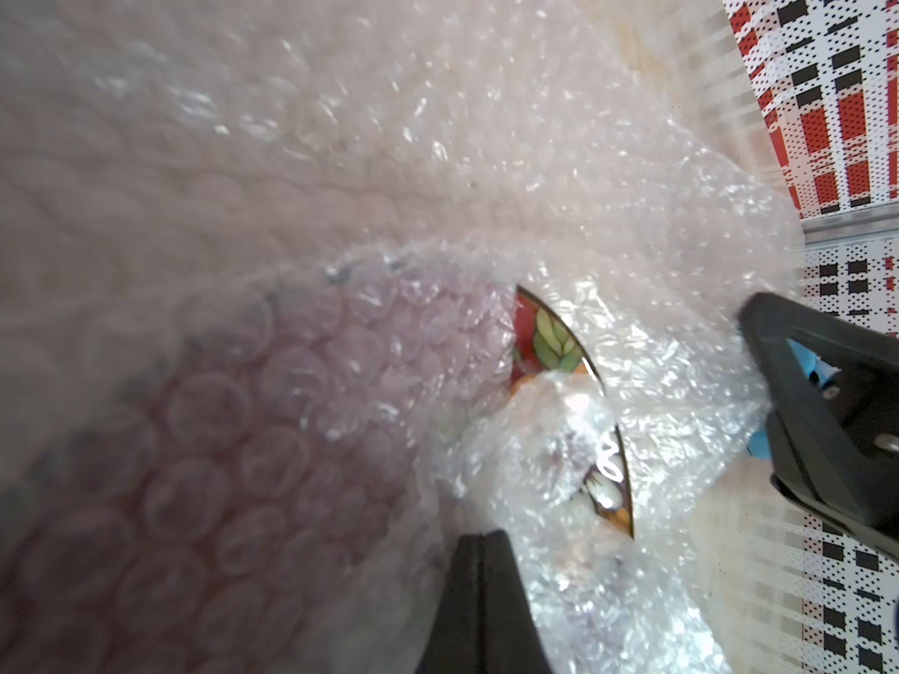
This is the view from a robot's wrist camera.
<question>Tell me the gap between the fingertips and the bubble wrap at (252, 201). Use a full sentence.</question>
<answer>The Euclidean distance from the gripper fingertips to the bubble wrap at (252, 201) is 8.9 centimeters.</answer>
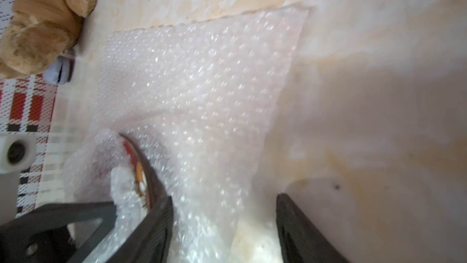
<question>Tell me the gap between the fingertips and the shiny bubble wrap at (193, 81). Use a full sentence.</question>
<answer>The Euclidean distance from the gripper fingertips to the shiny bubble wrap at (193, 81) is 9.8 centimeters.</answer>
